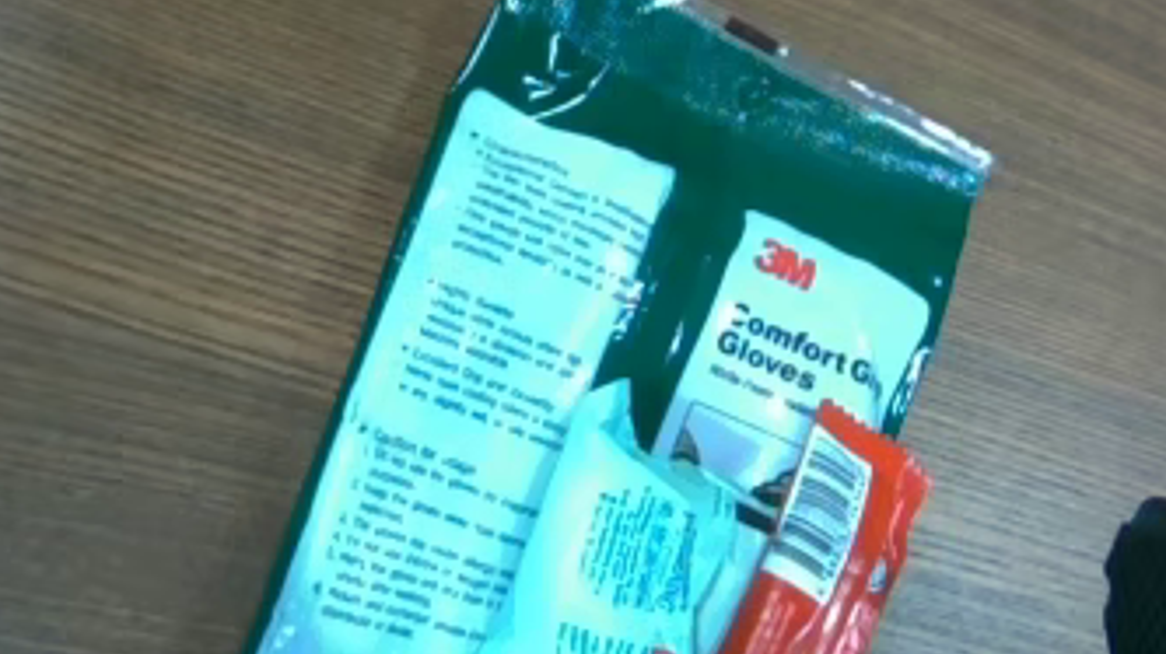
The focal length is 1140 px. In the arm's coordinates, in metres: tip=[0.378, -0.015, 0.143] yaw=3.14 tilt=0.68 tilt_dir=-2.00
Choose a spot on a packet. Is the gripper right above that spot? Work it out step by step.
Packet: pixel (681, 232)
Going straight down, the gripper lands at: (278, 437)
Offset right in the picture ≈ 0.088 m
Offset up in the picture ≈ 0.045 m
Picture right, in the arm's axes = (cos(yaw), sin(yaw)) = (cos(3.14), sin(3.14)) = (-1.000, 0.002)
Picture up, in the arm's axes = (-sin(yaw), cos(yaw)) = (-0.002, -1.000)
Move = offset right × picture right + offset up × picture up = 0.088 × (-1.000, 0.002) + 0.045 × (-0.002, -1.000) = (-0.088, -0.045) m
Goal = tip + move = (0.378, -0.015) + (-0.088, -0.045) = (0.290, -0.060) m
Distance to move = √((-0.088)² + (-0.045)²) = 0.099 m
Lined up (within 0.02 m)? 0.099 ≥ 0.02, so no
